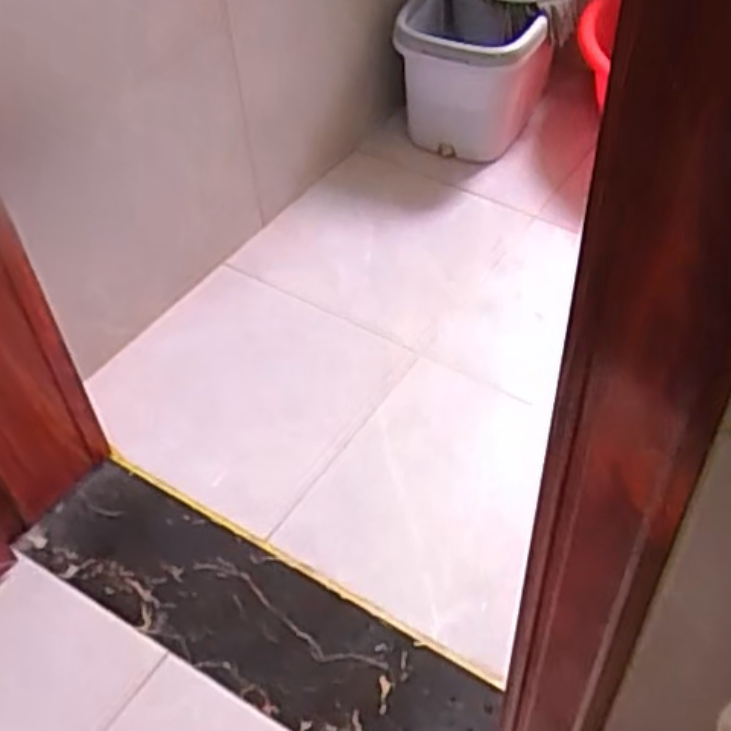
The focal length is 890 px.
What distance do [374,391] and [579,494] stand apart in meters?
0.90

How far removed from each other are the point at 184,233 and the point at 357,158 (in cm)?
41.6

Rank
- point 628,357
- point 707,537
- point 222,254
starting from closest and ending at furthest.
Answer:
1. point 628,357
2. point 707,537
3. point 222,254

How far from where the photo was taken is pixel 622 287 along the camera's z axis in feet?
1.01

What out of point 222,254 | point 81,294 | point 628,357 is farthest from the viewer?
point 222,254

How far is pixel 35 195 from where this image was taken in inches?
52.42

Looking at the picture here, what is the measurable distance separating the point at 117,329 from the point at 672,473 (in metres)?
1.16

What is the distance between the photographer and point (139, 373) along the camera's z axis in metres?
1.38

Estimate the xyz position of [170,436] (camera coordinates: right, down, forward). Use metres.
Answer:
(-0.266, 0.097, 1.269)

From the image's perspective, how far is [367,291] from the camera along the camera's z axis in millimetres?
1401

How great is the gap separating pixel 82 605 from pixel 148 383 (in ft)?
1.19

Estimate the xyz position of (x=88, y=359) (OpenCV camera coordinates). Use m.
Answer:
(-0.410, -0.011, 1.375)

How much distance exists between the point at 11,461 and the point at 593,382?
0.92 metres

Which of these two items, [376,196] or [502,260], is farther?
[376,196]

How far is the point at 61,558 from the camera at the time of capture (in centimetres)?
114.6

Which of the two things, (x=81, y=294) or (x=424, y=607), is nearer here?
(x=424, y=607)

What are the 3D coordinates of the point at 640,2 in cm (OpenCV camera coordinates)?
(7.3, -9.6, 22.6)

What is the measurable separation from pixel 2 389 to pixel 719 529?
89.9cm

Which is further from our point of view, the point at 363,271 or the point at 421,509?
the point at 363,271

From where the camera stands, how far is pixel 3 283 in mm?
994

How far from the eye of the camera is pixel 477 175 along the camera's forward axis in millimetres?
1604

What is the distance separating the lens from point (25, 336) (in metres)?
1.05

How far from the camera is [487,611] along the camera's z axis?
3.567 feet
